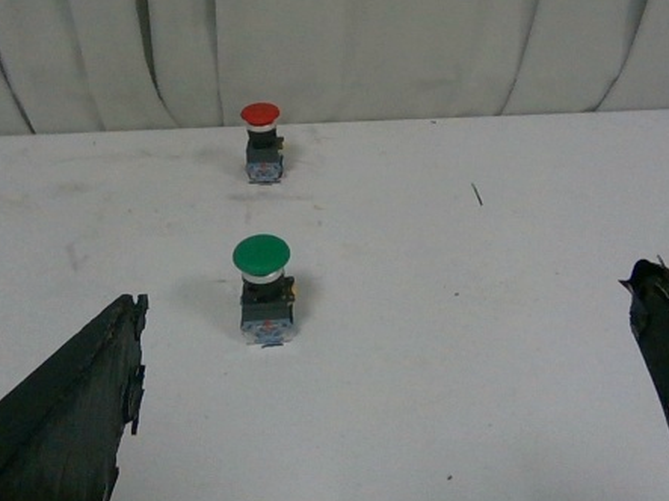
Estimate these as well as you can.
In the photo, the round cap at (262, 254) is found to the left of the gripper.
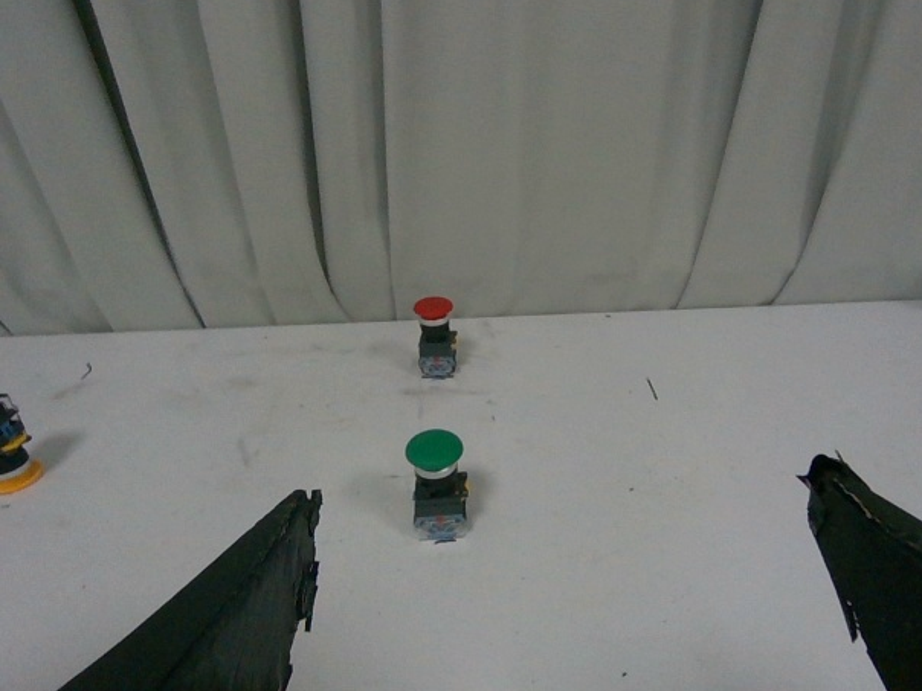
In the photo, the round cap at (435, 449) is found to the left of the gripper.
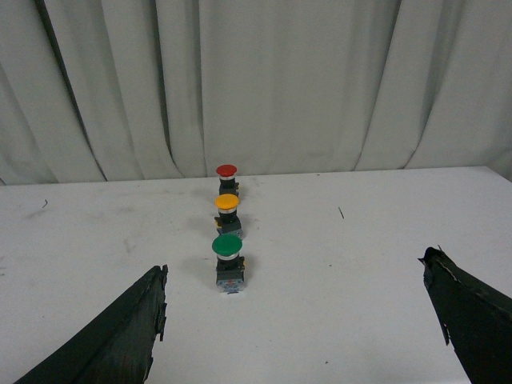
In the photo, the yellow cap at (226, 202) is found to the left of the gripper.
